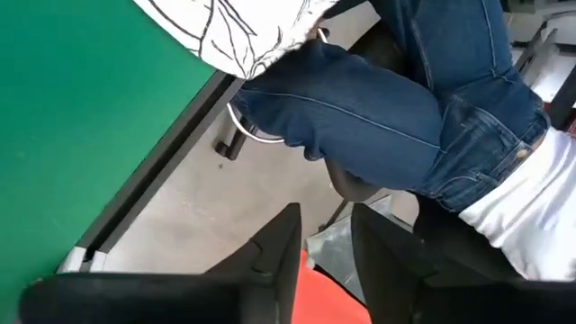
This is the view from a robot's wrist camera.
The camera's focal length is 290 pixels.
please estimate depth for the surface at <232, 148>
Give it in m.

Its depth is about 0.992 m.

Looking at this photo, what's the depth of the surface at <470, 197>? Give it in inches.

22.8 in, roughly.

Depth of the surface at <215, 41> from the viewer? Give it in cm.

Estimated at 15.8 cm.

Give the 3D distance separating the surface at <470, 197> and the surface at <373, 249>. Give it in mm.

My estimate is 604 mm.

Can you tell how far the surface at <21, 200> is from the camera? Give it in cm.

About 13.4 cm.

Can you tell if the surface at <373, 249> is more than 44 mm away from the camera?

Yep

